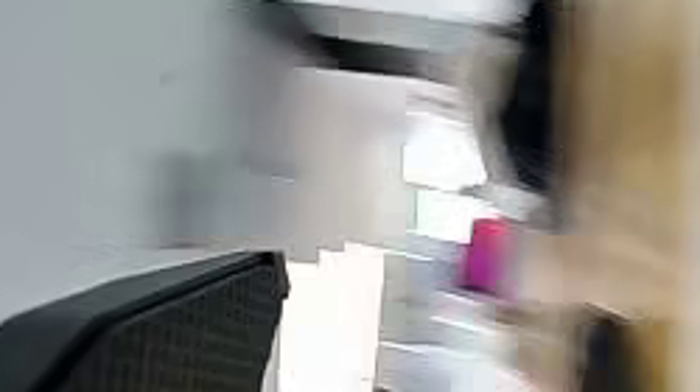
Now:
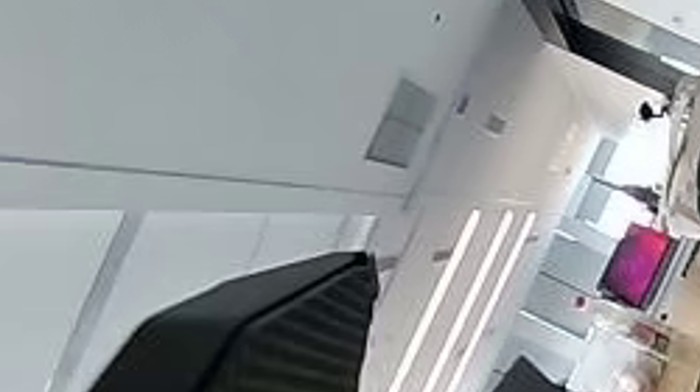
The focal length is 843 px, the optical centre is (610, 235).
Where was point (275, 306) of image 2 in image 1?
on the gripper
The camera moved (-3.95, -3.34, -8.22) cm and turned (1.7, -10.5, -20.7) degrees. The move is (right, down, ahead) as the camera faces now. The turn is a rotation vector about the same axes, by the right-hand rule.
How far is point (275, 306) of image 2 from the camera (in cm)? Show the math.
Match in image 1: it moves with the camera, so can't triangulate
Depth by eye ~ 7.8 cm
